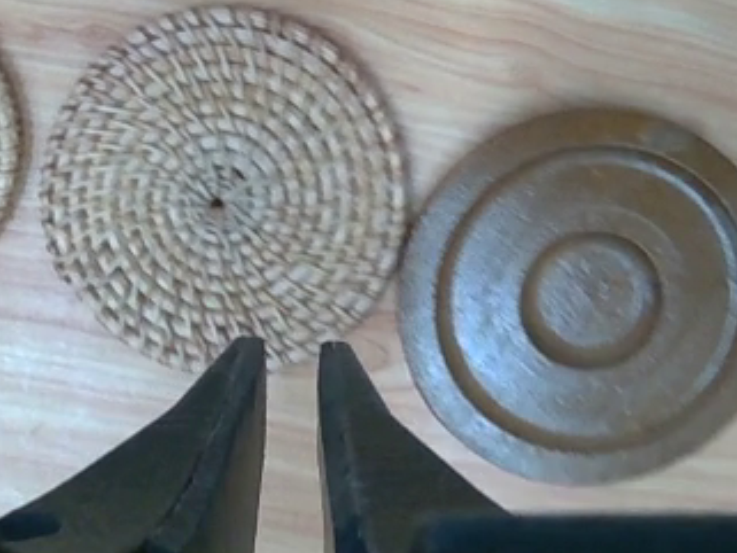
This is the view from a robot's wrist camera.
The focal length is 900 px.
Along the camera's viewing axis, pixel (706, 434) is 264 millimetres out.
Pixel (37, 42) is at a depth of 254 millimetres.
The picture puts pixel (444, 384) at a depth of 265 millimetres.
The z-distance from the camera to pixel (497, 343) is 262 millimetres.
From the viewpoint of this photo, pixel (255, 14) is 248 millimetres away.
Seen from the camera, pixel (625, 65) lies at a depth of 255 millimetres.
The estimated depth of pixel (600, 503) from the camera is 275 millimetres.
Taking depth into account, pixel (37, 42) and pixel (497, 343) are 160 millimetres apart.
